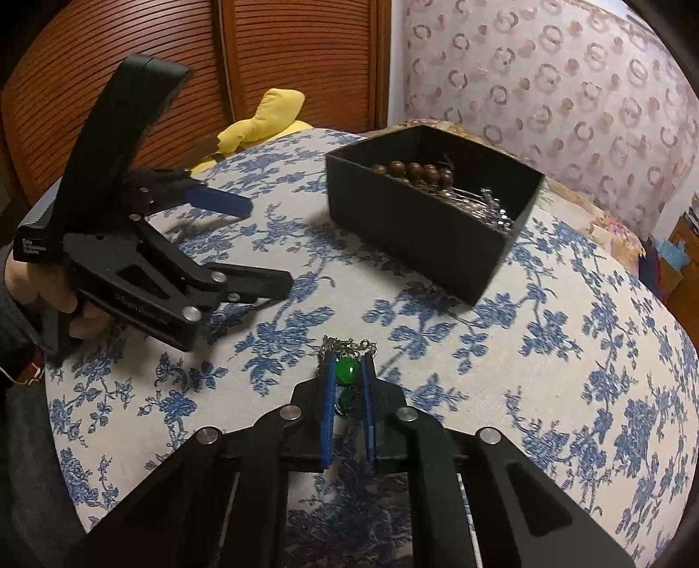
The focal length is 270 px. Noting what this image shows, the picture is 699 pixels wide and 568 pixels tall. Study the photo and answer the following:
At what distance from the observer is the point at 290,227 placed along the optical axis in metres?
0.204

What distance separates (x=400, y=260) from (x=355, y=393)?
9.5cm

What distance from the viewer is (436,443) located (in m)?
0.064

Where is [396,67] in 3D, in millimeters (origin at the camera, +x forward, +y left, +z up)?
(1534, -386, 1802)

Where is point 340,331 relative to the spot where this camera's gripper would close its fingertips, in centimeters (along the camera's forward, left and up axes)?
(1.6, 0.5, 1.6)

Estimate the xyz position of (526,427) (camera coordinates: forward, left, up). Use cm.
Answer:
(10.3, -9.2, -6.8)

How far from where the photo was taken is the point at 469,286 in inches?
5.63

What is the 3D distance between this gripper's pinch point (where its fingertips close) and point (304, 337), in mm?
32

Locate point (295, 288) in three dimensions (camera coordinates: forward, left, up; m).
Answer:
(0.165, 0.033, 0.004)

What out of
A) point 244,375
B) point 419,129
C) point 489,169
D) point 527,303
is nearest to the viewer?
point 244,375

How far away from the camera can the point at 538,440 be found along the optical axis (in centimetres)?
9.8

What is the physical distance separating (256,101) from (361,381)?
3.054ft

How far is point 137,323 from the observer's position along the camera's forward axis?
0.278ft

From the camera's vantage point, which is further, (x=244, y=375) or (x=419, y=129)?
(x=419, y=129)

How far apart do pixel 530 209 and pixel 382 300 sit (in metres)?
0.117

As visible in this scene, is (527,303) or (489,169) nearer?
(527,303)

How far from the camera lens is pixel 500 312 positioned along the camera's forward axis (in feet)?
0.488

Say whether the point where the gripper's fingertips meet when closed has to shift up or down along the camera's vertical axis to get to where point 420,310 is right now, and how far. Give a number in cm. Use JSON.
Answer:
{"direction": "up", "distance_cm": 2.7}

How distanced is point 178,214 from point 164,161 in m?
0.613

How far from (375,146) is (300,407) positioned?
0.193 m

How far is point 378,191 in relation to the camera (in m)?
0.150

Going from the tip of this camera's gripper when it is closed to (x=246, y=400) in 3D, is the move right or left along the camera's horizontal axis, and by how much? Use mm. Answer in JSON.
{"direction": "left", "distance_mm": 52}

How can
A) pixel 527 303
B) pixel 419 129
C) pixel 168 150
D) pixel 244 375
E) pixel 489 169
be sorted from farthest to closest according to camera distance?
pixel 168 150 > pixel 419 129 > pixel 489 169 > pixel 527 303 > pixel 244 375

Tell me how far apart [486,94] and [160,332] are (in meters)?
2.157

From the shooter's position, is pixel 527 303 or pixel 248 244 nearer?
pixel 527 303

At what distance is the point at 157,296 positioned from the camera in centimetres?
9.0

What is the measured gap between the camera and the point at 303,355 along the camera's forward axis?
13.7 centimetres
